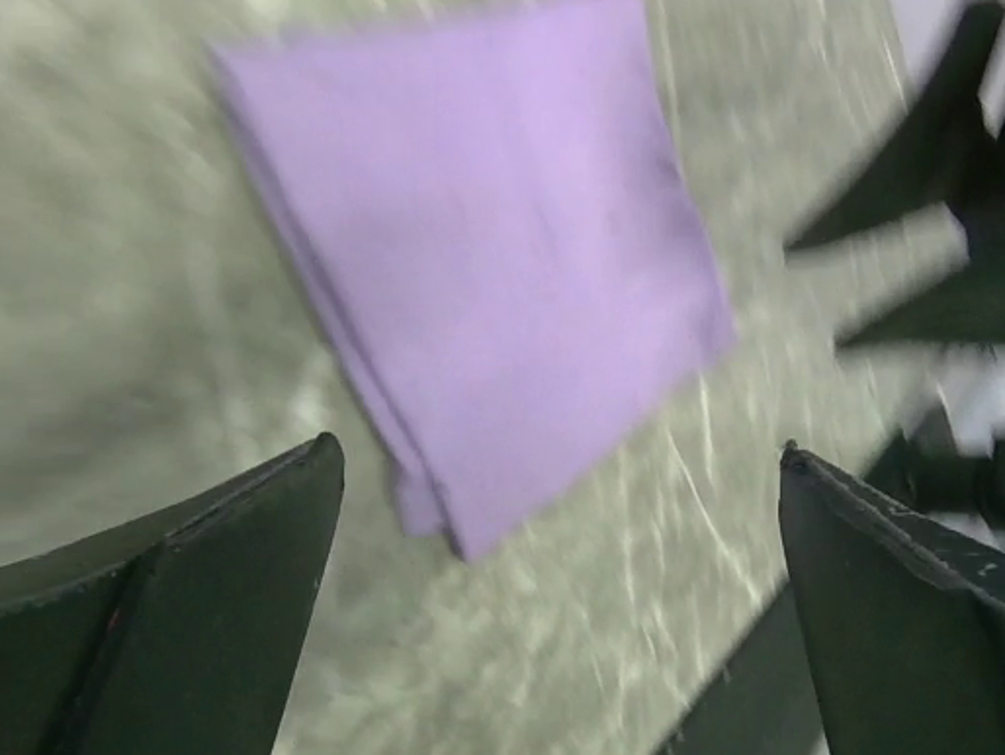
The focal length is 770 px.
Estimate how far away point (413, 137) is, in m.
0.323
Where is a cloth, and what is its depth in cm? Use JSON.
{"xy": [466, 175], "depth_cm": 33.9}
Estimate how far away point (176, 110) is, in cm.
27.3
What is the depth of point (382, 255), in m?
0.307
